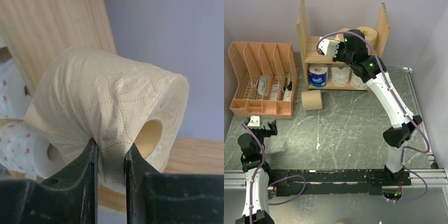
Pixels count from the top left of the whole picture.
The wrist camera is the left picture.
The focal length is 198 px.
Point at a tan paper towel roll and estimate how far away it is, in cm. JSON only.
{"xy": [110, 107], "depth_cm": 12.2}
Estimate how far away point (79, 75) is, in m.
0.14
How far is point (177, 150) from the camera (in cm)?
39.6
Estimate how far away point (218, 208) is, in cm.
3.1
